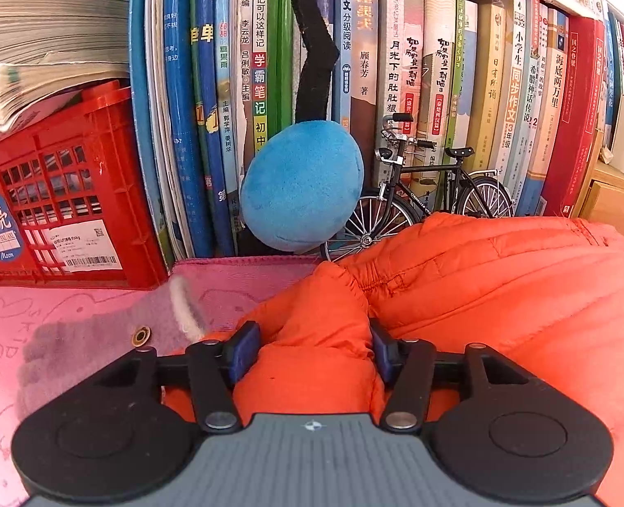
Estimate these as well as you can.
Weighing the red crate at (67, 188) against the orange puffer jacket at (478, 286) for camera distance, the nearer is the orange puffer jacket.
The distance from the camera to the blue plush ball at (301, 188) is 6.1 in.
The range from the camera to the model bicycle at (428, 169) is 8.1 in.
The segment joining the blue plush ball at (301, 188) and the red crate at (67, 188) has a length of 6.2 in.
